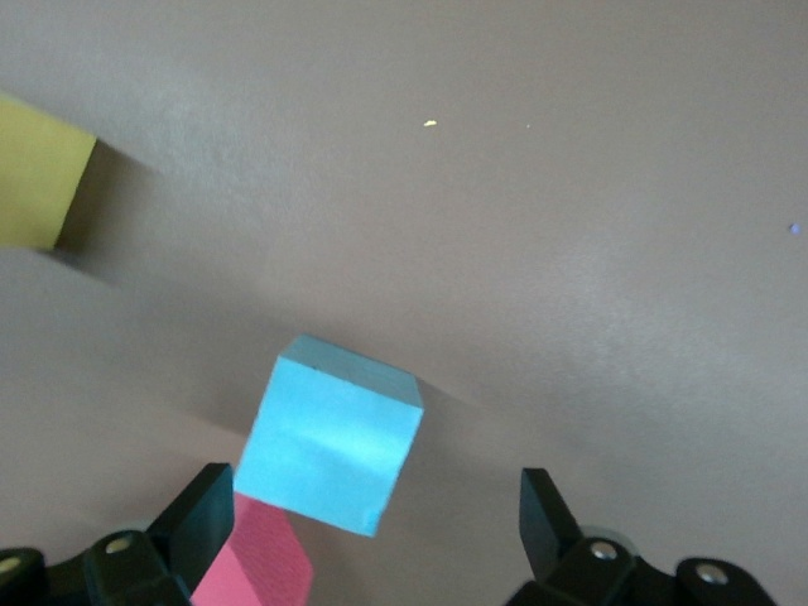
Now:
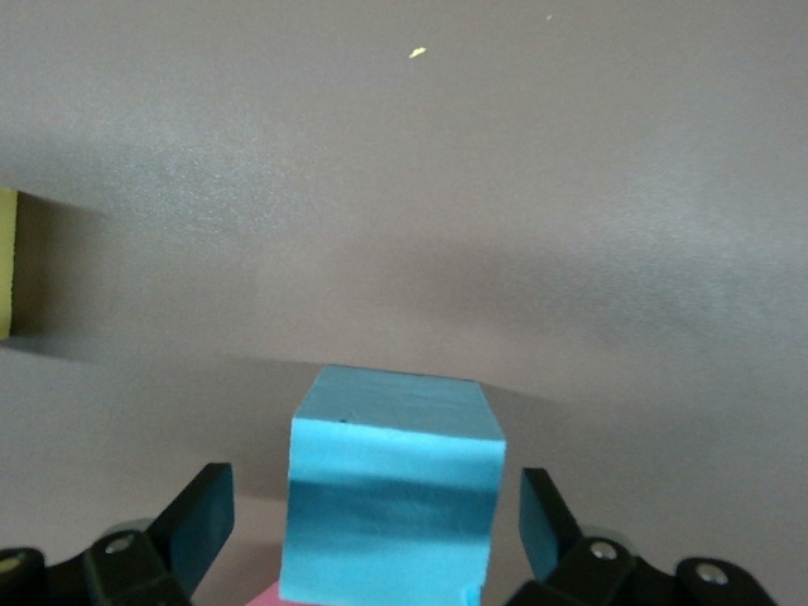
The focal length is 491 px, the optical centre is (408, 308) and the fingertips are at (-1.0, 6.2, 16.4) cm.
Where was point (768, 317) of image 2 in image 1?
[633, 379]
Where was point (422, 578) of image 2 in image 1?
[339, 496]
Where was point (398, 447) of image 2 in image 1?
[347, 395]
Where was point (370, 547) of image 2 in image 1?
[309, 463]
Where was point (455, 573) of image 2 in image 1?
[364, 498]
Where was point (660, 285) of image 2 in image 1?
[563, 337]
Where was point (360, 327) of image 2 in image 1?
[336, 311]
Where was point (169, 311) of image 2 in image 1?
[191, 261]
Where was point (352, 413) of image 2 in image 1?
[320, 365]
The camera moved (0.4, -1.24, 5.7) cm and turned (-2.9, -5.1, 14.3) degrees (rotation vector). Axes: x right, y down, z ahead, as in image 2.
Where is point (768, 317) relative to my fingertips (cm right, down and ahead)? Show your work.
In image 1: (633, 379)
Lens distortion: small
Without the rotation = (633, 379) rotated by (2.9, 5.1, -14.3) degrees = (695, 291)
Shift in x = 695 - 768 = -73 px
Pixels from centre = 695 - 408 = 287 px
Depth = (focal length * move right - pixels from centre * move ahead) / shift = (491 * 0.4 - 287 * 5.7) / (-73) = (196.4 - 1635.9) / (-73) = -1439.5 / (-73) = 19.7 cm
Right of the camera: about 14.6 cm
Down from the camera: about 0.4 cm
Offset = (right, down, depth) - fingertips = (14.6, 0.4, 19.7) - (-1.0, 6.2, 16.4) = (15.6, -5.8, 3.3) cm
Would the fingertips close on that exact spot? no
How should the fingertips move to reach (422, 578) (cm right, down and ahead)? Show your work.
In image 1: (339, 496)
Lens distortion: small
Without the rotation = (339, 496) rotated by (2.9, 5.1, -14.3) degrees = (428, 473)
Shift in y = 473 - 578 = -105 px
Pixels from centre = 473 - 308 = 165 px
Depth = (focal length * move down - pixels from centre * move ahead) / shift = (491 * (-1.24) - 165 * 5.7) / (-105) = (-608.84 - 940.5) / (-105) = -1549.34 / (-105) = 14.8 cm
Right of the camera = (x - centre x) * depth / focal length = (422 - 408) * 14.8 / 491 = 0.4 cm
Down from the camera = (y - centre y) * depth / focal length = (578 - 308) * 14.8 / 491 = 8.1 cm
Offset = (right, down, depth) - fingertips = (0.4, 8.1, 14.8) - (-1.0, 6.2, 16.4) = (1.4, 1.9, -1.6) cm
Would the fingertips close on that exact spot? no
